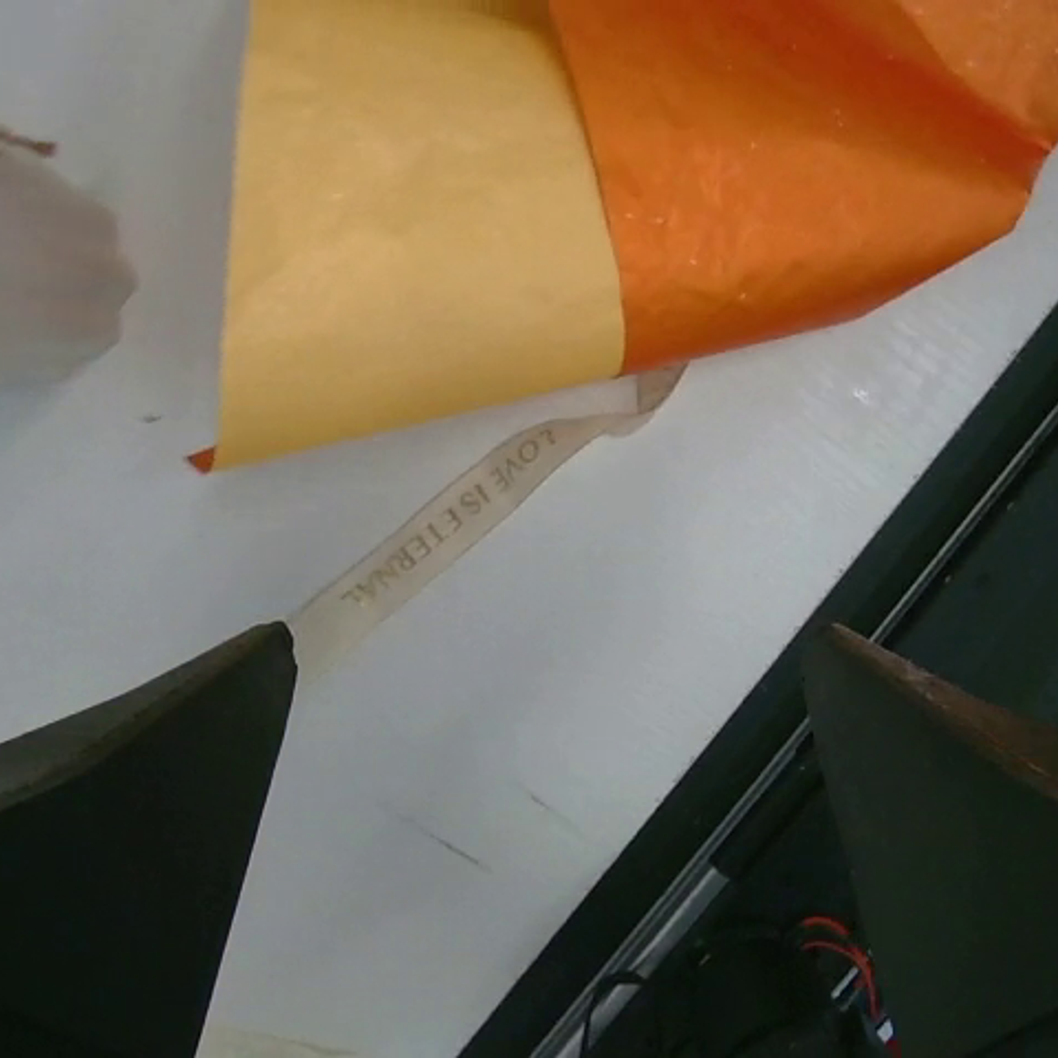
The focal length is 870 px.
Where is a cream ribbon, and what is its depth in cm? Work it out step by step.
Pixel: (483, 497)
Edge pixels: (458, 479), (495, 525)
Span in pixels = sqrt((495 - 458)^2 + (525 - 479)^2) = 59 px
Actual span: about 2.4 cm
Depth = focal length * actual span / span in pixels = 870 * 2.4 / 59 = 35.4 cm
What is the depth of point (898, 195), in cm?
29.5
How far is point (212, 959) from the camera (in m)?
0.116
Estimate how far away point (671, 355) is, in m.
0.317
